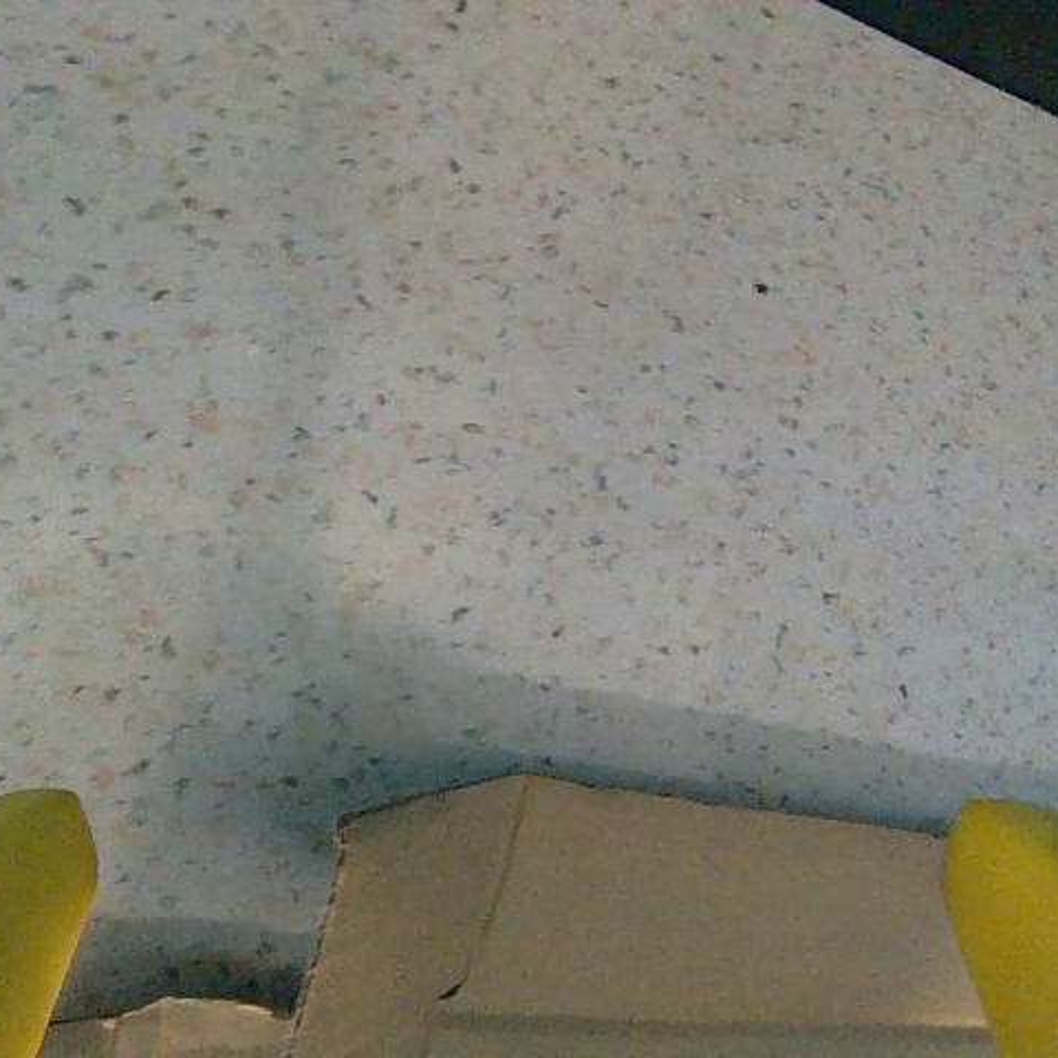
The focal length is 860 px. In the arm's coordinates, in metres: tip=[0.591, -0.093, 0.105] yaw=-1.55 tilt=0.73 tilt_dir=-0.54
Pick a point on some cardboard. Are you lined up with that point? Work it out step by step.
Cardboard: pixel (519, 915)
Where the gripper would land, going straight down: (333, 749)
Error right in the image: about 0.038 m
Error up in the image: about -0.035 m
Image right, in the arm's axes = (cos(yaw), sin(yaw)) = (cos(-1.55), sin(-1.55)) = (0.021, -1.000)
Image up, in the arm's axes = (-sin(yaw), cos(yaw)) = (1.000, 0.021)
Move = error right * image right + error up * image up = 0.038 * (0.021, -1.000) + (-0.035) * (1.000, 0.021) = (-0.034, -0.039) m
New position = tip + move = (0.591, -0.093) + (-0.034, -0.039) = (0.557, -0.132) m
Length of the move = sqrt((-0.034)^2 + (-0.039)^2) = 0.052 m
Lined up (within 0.02 m)? 0.052 >= 0.02, so no
